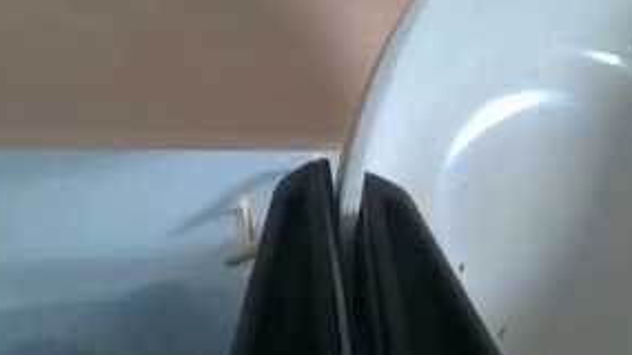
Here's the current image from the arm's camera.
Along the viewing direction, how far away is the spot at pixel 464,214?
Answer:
15.9 centimeters
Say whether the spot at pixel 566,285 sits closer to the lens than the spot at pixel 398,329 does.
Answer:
No
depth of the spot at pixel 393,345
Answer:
8.5 centimeters
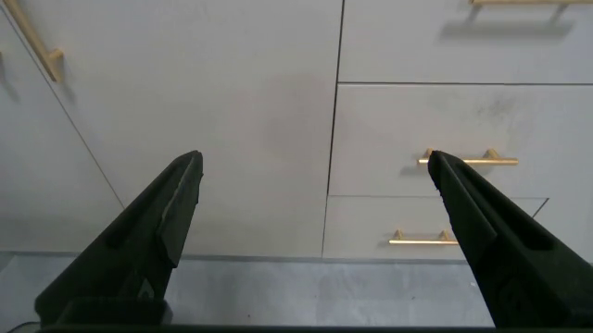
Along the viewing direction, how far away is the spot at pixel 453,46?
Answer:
33.6 centimeters
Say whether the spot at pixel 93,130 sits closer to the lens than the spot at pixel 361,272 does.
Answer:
Yes
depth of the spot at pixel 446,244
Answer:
57.1 centimeters
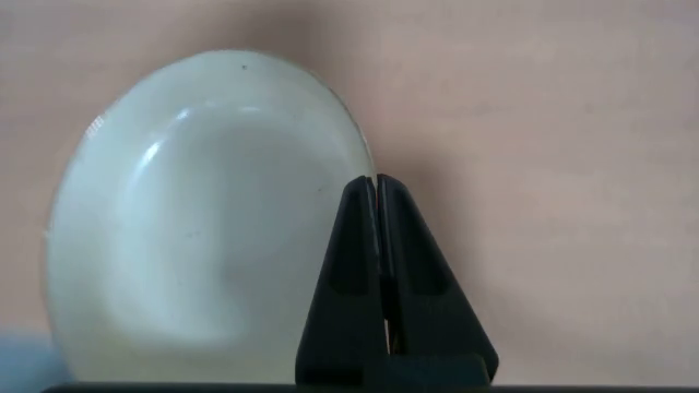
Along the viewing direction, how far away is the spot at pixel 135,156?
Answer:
17.8 centimeters
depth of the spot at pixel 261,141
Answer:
16.9 centimeters
